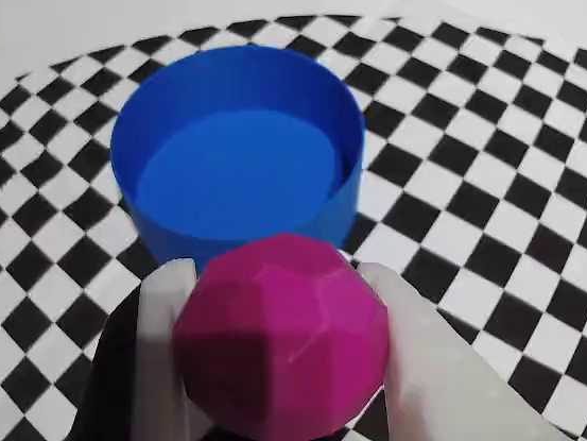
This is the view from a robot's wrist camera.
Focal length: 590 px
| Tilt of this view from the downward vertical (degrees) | 34 |
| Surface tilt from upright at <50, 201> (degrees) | 90 |
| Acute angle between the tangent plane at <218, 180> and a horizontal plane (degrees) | 1 |
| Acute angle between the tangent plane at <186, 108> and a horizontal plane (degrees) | 88 |
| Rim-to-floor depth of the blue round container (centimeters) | 4 |
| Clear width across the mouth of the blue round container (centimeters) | 10 |
